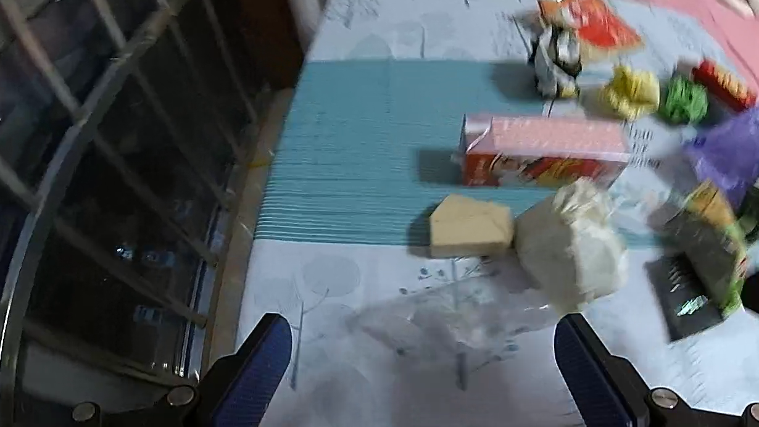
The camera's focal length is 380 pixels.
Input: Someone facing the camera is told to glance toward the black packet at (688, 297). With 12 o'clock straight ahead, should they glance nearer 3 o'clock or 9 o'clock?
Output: 9 o'clock.
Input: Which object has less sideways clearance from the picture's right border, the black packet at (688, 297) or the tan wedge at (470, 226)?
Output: The black packet.
